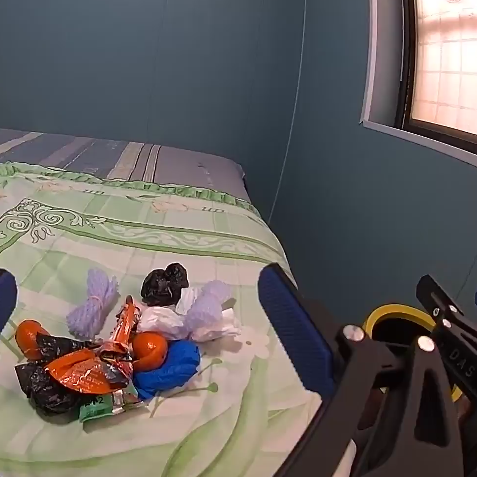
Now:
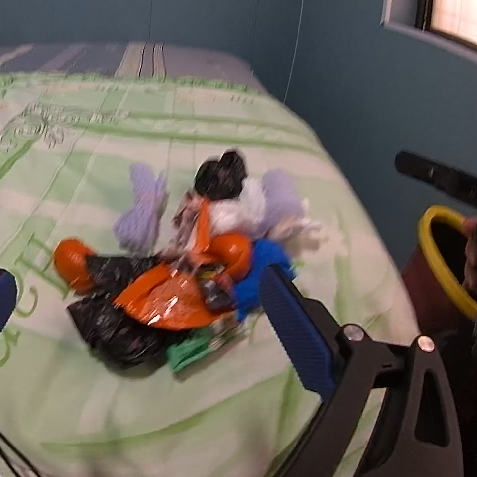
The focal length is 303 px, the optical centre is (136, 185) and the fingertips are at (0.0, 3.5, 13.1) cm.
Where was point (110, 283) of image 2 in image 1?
[52, 356]
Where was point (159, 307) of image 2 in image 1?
[74, 376]
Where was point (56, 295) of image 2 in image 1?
[13, 358]
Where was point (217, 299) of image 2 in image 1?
[115, 377]
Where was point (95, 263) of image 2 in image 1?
[43, 340]
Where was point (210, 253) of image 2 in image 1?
[125, 345]
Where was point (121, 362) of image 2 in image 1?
[44, 409]
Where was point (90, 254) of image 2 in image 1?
[42, 333]
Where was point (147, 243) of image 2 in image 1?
[89, 332]
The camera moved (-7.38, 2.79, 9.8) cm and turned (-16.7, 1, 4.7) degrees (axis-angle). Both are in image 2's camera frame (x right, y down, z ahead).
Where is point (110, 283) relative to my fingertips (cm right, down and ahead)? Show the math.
In image 1: (52, 356)
Lens distortion: too large to triangulate
Depth by eye ≈ 26.9 cm
Right of the camera ≈ -2.4 cm
Down from the camera ≈ 9.1 cm
From the fingertips = (right, down, depth) - fingertips = (-2.4, 9.1, 26.9) - (0.0, 3.5, 13.1) = (-2.4, 5.6, 13.8) cm
Between the fingers? no
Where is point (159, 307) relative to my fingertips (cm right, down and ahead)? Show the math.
In image 1: (74, 376)
Lens distortion: too large to triangulate
Depth by eye ≈ 21.3 cm
Right of the camera ≈ 1.7 cm
Down from the camera ≈ 9.1 cm
From the fingertips = (right, down, depth) - fingertips = (1.7, 9.1, 21.3) - (0.0, 3.5, 13.1) = (1.7, 5.6, 8.2) cm
Between the fingers? no
